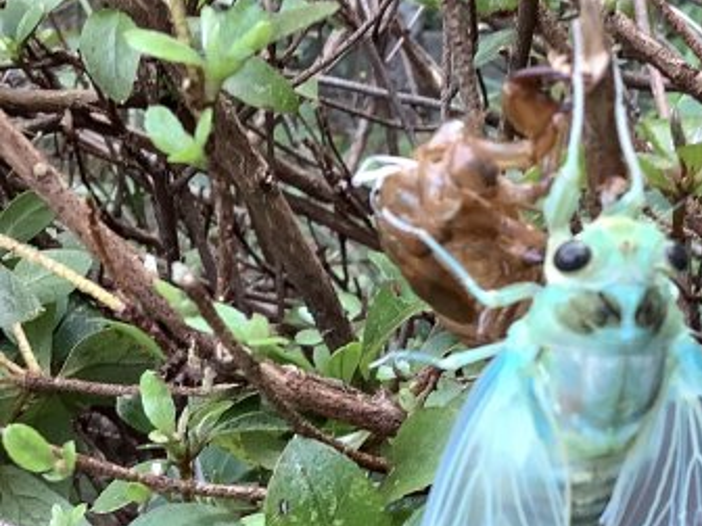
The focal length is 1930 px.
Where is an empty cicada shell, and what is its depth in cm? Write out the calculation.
Position in the image: (475, 207)
Edges: (433, 309), (531, 72)
Size in pixels = sqrt((531 - 433)^2 + (309 - 72)^2) = 256 px
True size ≈ 2.0 cm
Depth = focal length * true size / size in pixels = 1930 * 2.0 / 256 = 15.1 cm
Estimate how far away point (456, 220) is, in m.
0.152
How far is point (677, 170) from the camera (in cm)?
16.4
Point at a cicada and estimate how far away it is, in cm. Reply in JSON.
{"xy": [560, 495], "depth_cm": 16.3}
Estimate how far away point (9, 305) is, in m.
0.183
